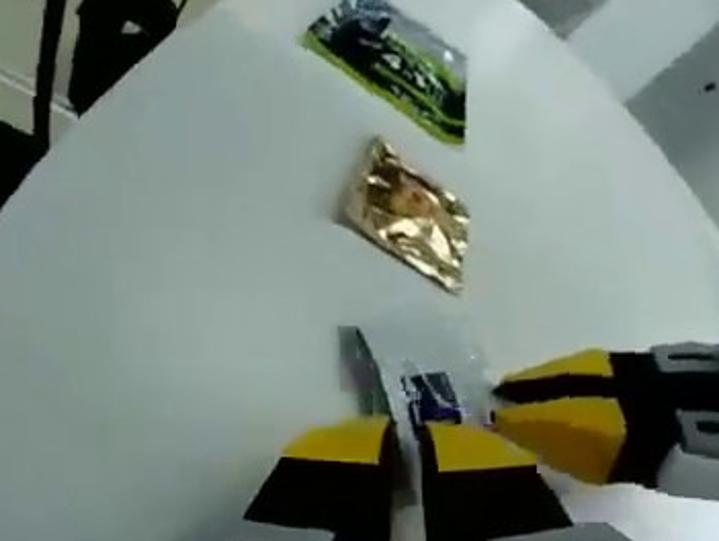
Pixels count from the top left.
The direct distance between the white table seen at (160, 267) and the spot at (85, 246) works out to 2.5cm.
Between the spot at (85, 246) and the spot at (433, 80), the one that comes first in depth is the spot at (85, 246).
Of the spot at (562, 458) and the spot at (111, 269), the one farther from the camera is the spot at (562, 458).
Between the spot at (613, 472) and the spot at (695, 101), the more distant from the lens is the spot at (695, 101).
In camera coordinates, the white table seen at (160, 267) has a depth of 12.1cm.
The camera sees the spot at (220, 404) at a depth of 11.3cm.
In the real scene, the spot at (562, 458) and the spot at (695, 101) are separated by 381.5cm, point to point.
